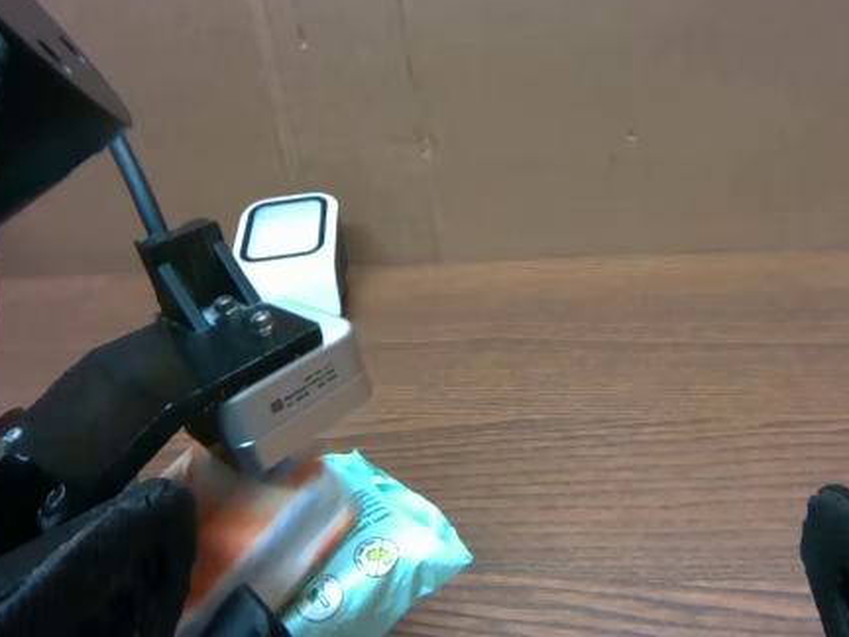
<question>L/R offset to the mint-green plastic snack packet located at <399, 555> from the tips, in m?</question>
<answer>left 0.030 meters</answer>
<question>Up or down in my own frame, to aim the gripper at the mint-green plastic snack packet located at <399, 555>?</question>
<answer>down</answer>
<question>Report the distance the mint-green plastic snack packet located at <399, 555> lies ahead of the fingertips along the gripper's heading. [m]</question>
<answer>0.065 meters</answer>
